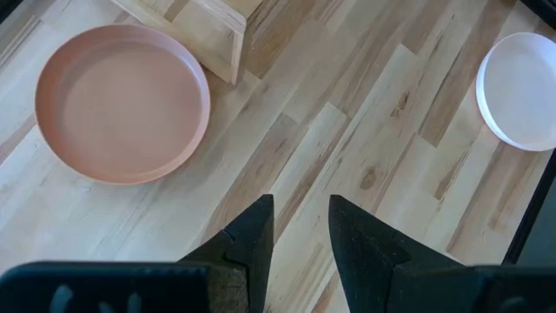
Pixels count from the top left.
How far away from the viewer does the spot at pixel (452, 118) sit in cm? 42.6 cm
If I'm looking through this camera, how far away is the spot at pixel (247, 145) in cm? 36.1 cm
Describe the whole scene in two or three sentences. The camera looks down at a surface of light and brown wooden strips, with a black two-jawed gripper at the bottom of the view. A round peach plate is on the left, with part of a light wooden object beside it at the top. A round white dish is on the right, near the edge of the surface.
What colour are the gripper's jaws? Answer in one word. Black
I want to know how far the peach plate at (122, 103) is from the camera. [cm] 33.5 cm
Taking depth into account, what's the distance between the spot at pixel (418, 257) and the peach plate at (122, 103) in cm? 36.1 cm
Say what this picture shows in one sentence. A black gripper is held over a wooden surface with a round peach plate and a round white dish on it.
